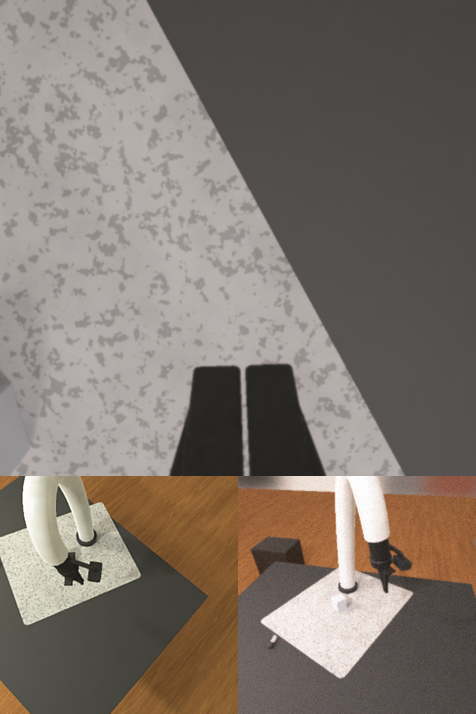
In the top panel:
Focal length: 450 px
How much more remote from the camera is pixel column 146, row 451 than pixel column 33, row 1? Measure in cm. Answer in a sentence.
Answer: Pixel column 146, row 451 is 4.5 cm farther back.
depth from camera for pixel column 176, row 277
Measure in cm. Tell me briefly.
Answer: About 24.9 cm.
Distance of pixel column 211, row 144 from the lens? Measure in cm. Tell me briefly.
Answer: Somewhere near 23.5 cm.
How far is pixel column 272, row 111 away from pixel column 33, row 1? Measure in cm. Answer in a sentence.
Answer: It comes to 13.3 cm.
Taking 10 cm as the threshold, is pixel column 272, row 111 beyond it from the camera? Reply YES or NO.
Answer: YES
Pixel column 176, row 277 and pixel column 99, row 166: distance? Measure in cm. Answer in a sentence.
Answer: I get 7.3 cm.
